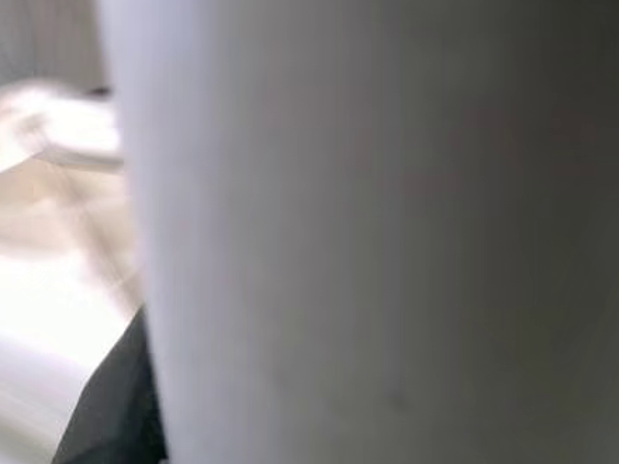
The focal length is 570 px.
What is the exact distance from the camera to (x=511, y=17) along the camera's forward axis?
41 mm

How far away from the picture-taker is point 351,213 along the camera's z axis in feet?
0.155

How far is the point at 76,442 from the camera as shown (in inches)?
2.48

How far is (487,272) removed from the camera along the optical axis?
0.162 ft

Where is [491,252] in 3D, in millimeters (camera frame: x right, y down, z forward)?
(15, 2, 49)

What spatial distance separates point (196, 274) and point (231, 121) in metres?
0.016

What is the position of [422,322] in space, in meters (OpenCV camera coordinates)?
(0.010, 0.008, 0.051)

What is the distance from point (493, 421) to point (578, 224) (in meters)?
0.021

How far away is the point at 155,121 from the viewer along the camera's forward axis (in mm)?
51

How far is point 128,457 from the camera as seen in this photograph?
0.202 feet

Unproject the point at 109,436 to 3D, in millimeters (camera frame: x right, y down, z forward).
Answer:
(-22, 22, 62)

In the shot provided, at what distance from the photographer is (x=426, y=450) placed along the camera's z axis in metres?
0.058

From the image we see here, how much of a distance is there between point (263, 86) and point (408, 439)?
0.119 feet

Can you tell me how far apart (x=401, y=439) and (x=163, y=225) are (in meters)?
0.031

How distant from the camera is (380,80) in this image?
1.70 inches

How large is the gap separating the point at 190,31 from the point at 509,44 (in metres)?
0.025

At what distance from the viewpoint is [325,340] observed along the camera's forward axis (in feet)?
0.173
